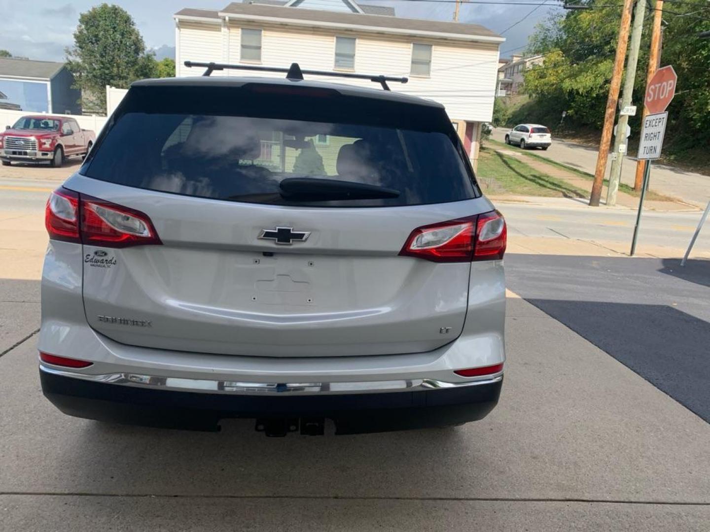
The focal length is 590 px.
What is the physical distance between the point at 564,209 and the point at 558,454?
708 inches

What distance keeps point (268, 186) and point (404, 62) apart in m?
26.3

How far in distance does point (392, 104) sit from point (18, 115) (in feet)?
101

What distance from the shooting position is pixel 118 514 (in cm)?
269

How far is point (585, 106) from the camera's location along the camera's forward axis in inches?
1801

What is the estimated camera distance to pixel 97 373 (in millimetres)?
2361

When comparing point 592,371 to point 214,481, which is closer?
point 214,481

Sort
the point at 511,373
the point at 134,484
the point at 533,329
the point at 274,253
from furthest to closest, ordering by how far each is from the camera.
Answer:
the point at 533,329 > the point at 511,373 > the point at 134,484 > the point at 274,253

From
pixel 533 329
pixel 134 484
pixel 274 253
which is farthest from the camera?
pixel 533 329

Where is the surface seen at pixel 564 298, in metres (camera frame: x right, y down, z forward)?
(2.49, 0.39, 7.04)

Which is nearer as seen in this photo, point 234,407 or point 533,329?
point 234,407

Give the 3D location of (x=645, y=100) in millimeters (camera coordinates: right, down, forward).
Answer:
(5761, -3285, 11750)

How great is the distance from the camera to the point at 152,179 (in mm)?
2398

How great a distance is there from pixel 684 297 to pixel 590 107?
4255 cm

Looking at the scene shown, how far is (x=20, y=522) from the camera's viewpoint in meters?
2.58

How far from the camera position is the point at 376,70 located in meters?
26.9

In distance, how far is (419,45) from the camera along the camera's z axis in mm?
26984

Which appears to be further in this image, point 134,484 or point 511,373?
point 511,373

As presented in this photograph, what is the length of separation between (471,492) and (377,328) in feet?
3.91

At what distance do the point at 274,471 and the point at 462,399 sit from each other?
1.18m

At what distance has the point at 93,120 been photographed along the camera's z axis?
1104 inches

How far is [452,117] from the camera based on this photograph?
27297mm

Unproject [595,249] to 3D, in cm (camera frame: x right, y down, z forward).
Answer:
(455, -30, 1121)
